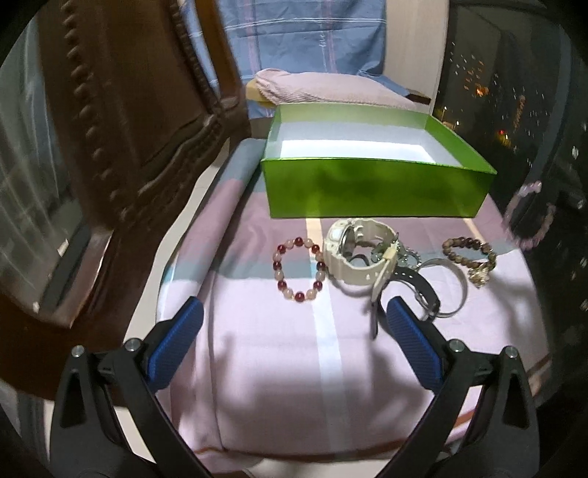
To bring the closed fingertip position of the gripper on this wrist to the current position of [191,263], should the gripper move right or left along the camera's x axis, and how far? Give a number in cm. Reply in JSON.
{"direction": "left", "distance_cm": 7.6}

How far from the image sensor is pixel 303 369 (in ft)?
0.447

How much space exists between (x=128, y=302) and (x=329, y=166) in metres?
0.187

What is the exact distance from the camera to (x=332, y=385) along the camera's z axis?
127 millimetres

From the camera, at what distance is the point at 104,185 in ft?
0.298

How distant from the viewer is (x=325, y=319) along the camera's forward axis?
6.43 inches

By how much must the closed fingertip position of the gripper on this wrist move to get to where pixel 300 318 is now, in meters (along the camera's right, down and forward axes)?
(0.005, 0.031, 0.034)

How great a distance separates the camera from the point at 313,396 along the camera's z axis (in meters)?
0.123

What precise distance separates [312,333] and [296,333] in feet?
0.040

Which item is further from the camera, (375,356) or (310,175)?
(310,175)

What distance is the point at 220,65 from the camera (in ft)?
0.808

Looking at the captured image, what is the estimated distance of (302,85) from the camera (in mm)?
403

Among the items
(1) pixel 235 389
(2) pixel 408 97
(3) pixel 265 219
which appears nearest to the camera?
(1) pixel 235 389

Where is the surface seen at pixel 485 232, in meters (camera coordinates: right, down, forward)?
(0.248, -0.001, 0.214)

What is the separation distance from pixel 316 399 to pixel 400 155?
363mm

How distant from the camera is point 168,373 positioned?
65mm

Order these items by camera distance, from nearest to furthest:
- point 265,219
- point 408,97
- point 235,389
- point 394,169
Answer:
point 235,389, point 394,169, point 265,219, point 408,97

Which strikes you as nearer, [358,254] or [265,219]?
[358,254]

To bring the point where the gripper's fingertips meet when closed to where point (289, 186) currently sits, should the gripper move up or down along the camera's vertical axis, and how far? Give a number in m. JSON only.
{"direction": "up", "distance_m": 0.079}

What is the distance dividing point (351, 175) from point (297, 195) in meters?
0.055

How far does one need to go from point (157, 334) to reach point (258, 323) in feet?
0.322

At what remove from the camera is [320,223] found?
0.234 metres

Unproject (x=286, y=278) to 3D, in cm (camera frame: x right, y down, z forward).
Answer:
(-0.6, 3.9, 19.0)

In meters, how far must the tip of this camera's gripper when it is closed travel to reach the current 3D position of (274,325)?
0.048

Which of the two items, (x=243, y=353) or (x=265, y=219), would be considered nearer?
(x=243, y=353)

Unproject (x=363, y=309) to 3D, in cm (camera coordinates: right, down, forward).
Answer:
(5.5, 6.1, 16.7)

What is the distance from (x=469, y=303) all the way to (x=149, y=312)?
261mm
